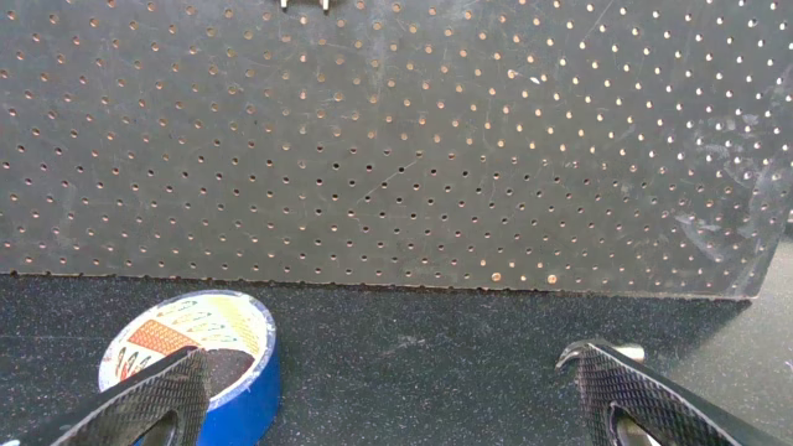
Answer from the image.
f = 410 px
The tape roll at [216, 320]: which way does the pegboard at [518, 144] have to move to get there, right or left?
(A) right
(B) left
=> B
vertically in the picture, does the pegboard at [518, 144] go down or up to reach the tape roll at [216, 320]?
(A) up
(B) down
=> B
Would 20 inches of travel straight ahead put the fingertips short of the pegboard at [518, 144]?
(A) Yes
(B) No
=> B
Is a 2 inches forward movement of the gripper going to overshoot the tape roll at [216, 320] with the fingertips?
(A) Yes
(B) No
=> B
